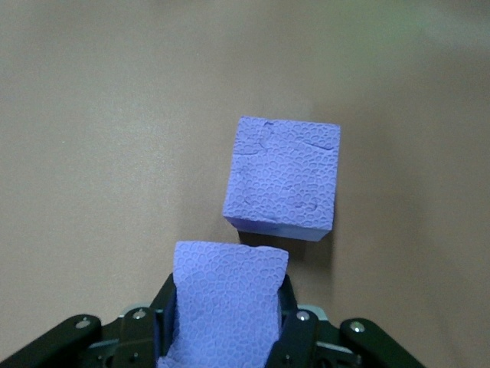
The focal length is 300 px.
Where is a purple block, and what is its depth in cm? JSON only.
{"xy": [283, 175], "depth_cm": 16.5}
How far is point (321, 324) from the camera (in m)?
0.12
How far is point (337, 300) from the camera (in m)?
0.21
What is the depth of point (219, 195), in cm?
22.4
